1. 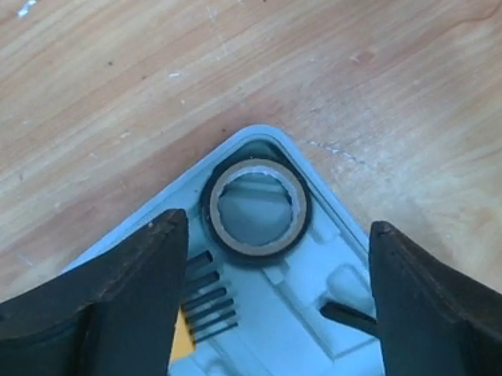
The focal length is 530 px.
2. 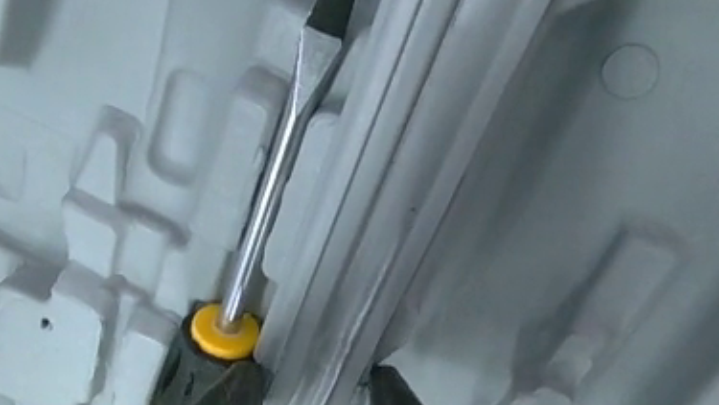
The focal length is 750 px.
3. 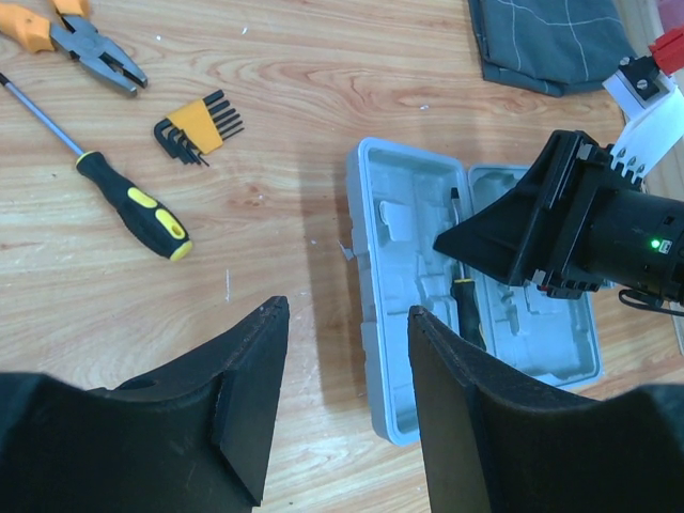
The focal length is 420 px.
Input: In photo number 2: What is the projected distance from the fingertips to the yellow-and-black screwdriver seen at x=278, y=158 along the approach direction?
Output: approximately 2.3 centimeters
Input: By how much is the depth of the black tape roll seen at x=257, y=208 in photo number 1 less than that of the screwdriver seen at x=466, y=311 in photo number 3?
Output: 11.1 centimeters
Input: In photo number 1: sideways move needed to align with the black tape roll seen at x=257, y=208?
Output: left: 0.9 centimeters
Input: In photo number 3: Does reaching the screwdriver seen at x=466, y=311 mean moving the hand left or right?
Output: right
